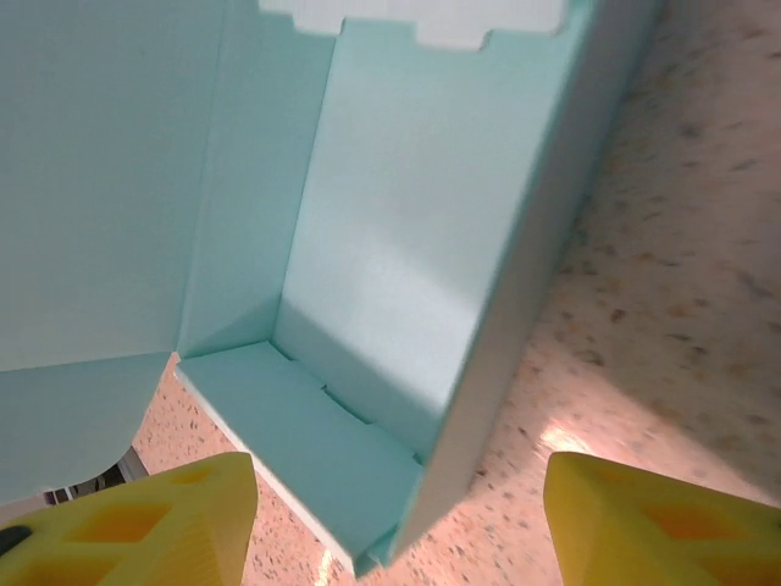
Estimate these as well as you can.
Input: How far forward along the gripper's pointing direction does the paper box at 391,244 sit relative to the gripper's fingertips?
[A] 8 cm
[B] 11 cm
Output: [A] 8 cm
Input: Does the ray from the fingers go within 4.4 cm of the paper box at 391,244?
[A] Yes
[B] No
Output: [A] Yes
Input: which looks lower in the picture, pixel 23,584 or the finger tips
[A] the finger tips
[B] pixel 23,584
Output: [B] pixel 23,584
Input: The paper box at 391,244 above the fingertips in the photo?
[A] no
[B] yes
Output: [B] yes
